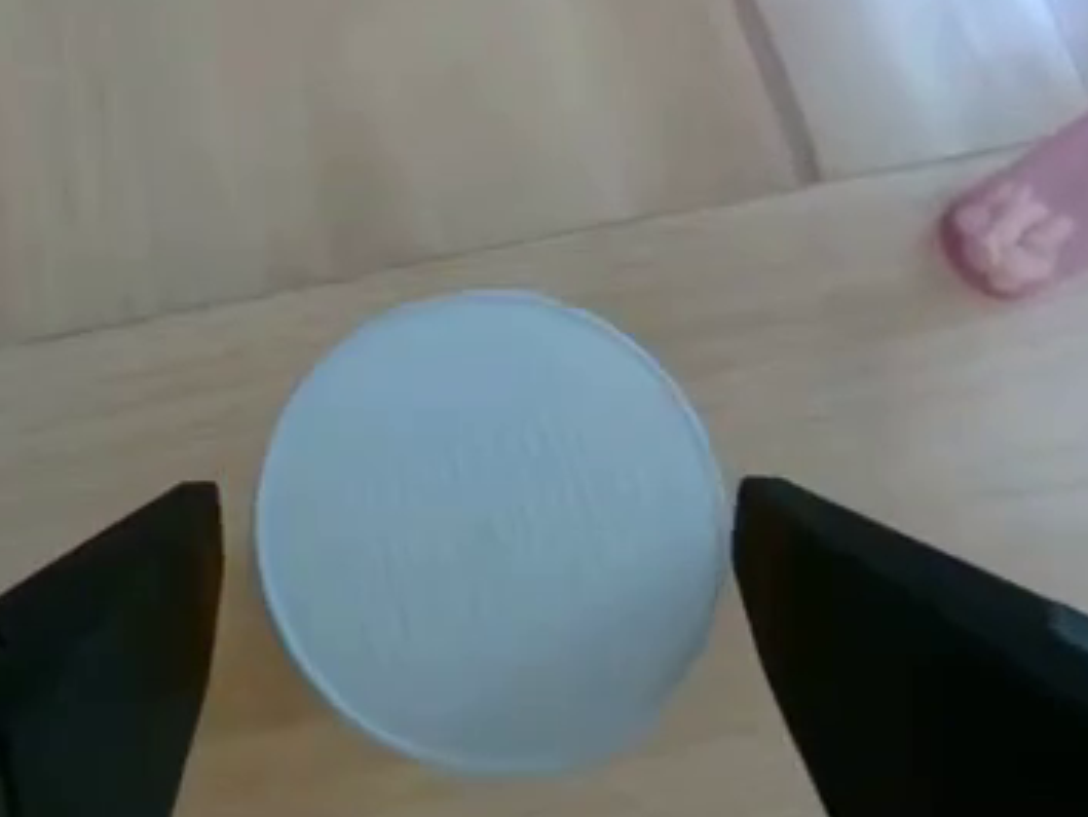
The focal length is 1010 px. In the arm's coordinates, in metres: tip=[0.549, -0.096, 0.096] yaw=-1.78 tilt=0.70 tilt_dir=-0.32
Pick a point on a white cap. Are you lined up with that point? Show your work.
White cap: at (491, 528)
Where the gripper would land if lowered straight down: (502, 533)
Error right in the image ≈ -0.003 m
Error up in the image ≈ -0.001 m
Image right, in the arm's axes = (cos(yaw), sin(yaw)) = (cos(-1.78), sin(-1.78)) = (-0.208, -0.978)
Image up, in the arm's axes = (-sin(yaw), cos(yaw)) = (0.978, -0.208)
Move = error right · image right + error up · image up = -0.003 · (-0.208, -0.978) + (-0.001) · (0.978, -0.208) = (0.000, 0.003) m
New position = tip + move = (0.549, -0.096) + (0.000, 0.003) = (0.549, -0.093) m
Length of the move = √(0.000² + 0.003²) = 0.003 m
Lined up (within 0.02 m)? 0.003 < 0.02, so yes
